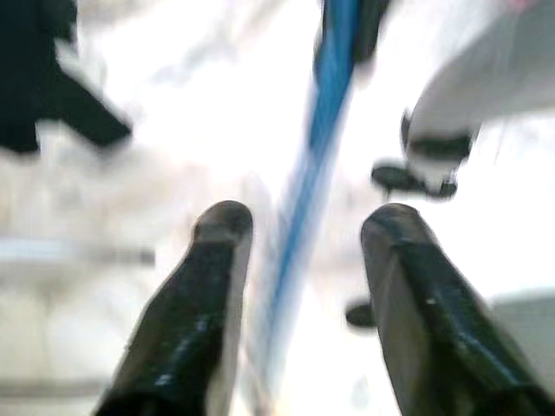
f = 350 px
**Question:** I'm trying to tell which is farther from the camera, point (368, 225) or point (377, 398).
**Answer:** Point (377, 398).

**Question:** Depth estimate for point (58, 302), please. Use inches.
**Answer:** 33.5 in.

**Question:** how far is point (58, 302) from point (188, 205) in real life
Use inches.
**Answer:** 15.8 in.

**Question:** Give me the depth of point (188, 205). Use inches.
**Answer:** 33.5 in.

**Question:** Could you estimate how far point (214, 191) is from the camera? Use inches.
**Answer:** 33.5 in.

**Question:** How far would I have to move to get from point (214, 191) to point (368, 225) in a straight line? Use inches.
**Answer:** 30.2 in.

